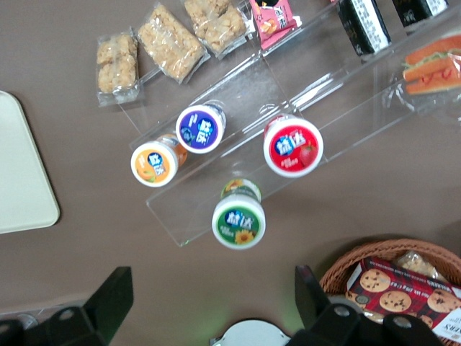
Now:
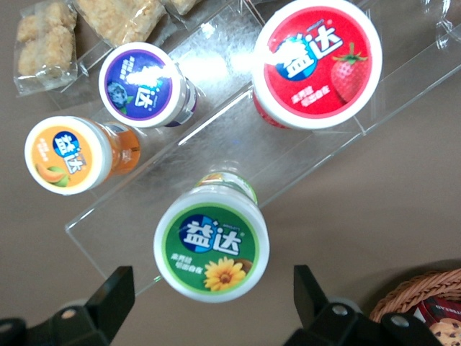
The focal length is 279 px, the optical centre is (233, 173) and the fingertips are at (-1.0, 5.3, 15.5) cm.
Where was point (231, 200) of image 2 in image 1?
[249, 205]
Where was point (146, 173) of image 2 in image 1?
[196, 175]
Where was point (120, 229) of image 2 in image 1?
[179, 205]
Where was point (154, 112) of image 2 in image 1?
[206, 145]
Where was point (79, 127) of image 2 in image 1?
[163, 150]
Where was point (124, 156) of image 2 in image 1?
[179, 158]
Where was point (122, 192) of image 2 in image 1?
[181, 184]
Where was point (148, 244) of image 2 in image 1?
[193, 214]
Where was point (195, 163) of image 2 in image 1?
[225, 171]
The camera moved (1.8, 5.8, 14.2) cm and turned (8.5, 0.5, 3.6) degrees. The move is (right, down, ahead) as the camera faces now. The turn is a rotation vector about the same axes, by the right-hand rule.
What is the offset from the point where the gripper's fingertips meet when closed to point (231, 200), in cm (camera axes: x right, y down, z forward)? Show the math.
Same point in image 1: (249, 205)
Lens distortion: small
Without the rotation = (249, 205) rotated by (-8.5, -0.5, -3.6) degrees = (250, 247)
Disparity in y = 247 − 200 = 47 px
Pixels from centre = 247 − 173 = 74 px
Depth = (focal length × move down − pixels from centre × move ahead) / disparity = (279 × 5.8 − 74 × 14.2) / 47 = (1618.2 − 1050.8) / 47 = 567.4 / 47 = 12.1 cm
Right of the camera = (x − centre x) × depth / focal length = (231 − 233) × 12.1 / 279 = -0.1 cm
Down from the camera = (y − centre y) × depth / focal length = (200 − 173) × 12.1 / 279 = 1.2 cm
From the fingertips = (right, down, depth) − fingertips = (-0.1, 1.2, 12.1) − (-1.0, 5.3, 15.5) = (0.9, -4.1, -3.4) cm
Between the fingers? no
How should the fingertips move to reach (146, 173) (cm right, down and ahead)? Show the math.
Same point in image 1: (196, 175)
Lens distortion: small
Without the rotation = (196, 175) rotated by (-8.5, -0.5, -3.6) degrees = (195, 219)
Disparity in x = 195 − 146 = 49 px
Pixels from centre = 195 − 233 = -38 px
Depth = (focal length × move right − pixels from centre × move ahead) / disparity = (279 × 1.8 − (-38) × 14.2) / 49 = (502.2 − (-539.6)) / 49 = 1041.8 / 49 = 21.3 cm
Right of the camera = (x − centre x) × depth / focal length = (146 − 233) × 21.3 / 279 = -6.6 cm
Down from the camera = (y − centre y) × depth / focal length = (173 − 173) × 21.3 / 279 = 0.0 cm
From the fingertips = (right, down, depth) − fingertips = (-6.6, 0.0, 21.3) − (-1.0, 5.3, 15.5) = (-5.6, -5.3, 5.8) cm
Between the fingers? no
